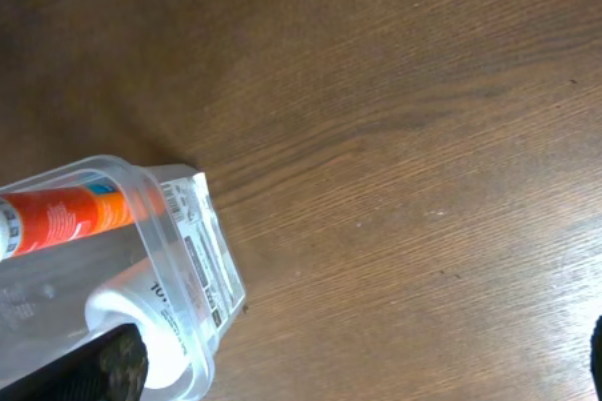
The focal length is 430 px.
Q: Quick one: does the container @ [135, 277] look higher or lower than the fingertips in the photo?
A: higher
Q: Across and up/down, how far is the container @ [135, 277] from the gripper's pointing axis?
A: left 11.7 centimeters, down 6.8 centimeters
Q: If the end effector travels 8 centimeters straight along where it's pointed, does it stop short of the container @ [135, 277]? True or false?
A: true
